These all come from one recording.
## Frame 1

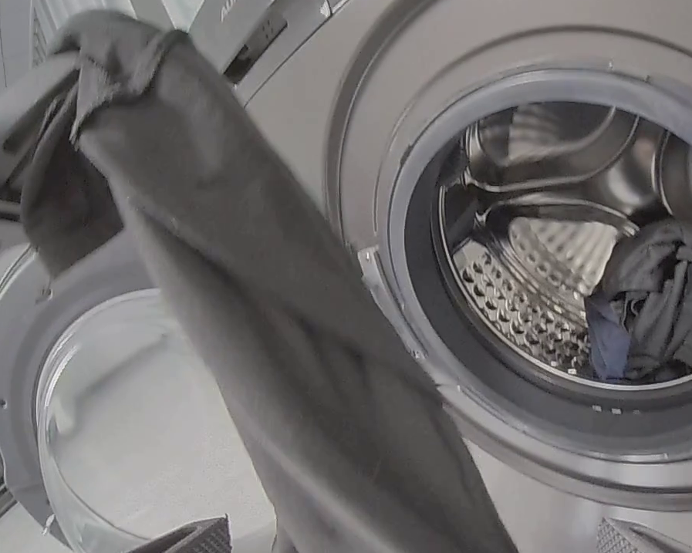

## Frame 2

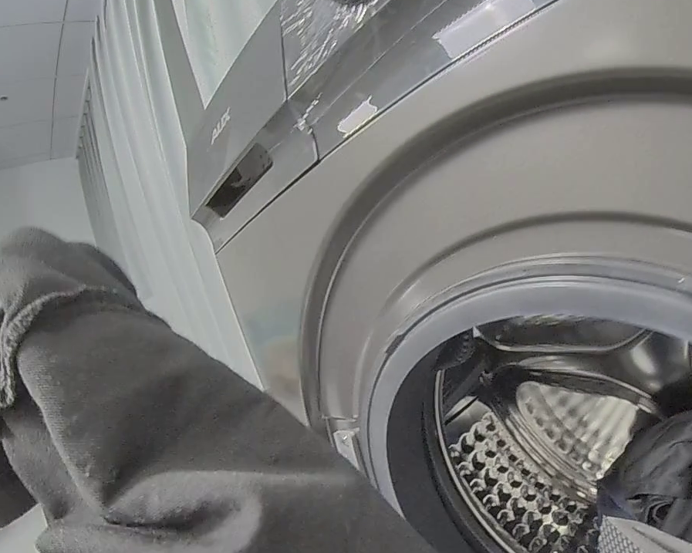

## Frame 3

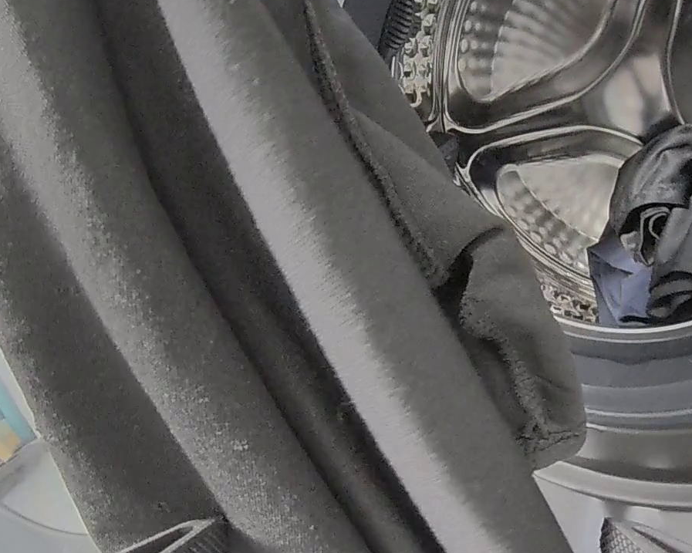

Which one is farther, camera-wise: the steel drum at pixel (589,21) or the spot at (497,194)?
The spot at (497,194)
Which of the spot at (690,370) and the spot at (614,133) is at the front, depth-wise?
The spot at (690,370)
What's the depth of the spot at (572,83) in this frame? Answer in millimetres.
372mm
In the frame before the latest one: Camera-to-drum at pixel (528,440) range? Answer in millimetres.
505mm
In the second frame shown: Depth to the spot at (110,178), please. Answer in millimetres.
2333mm
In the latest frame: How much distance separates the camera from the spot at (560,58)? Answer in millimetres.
373mm
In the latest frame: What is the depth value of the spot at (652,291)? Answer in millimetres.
236mm
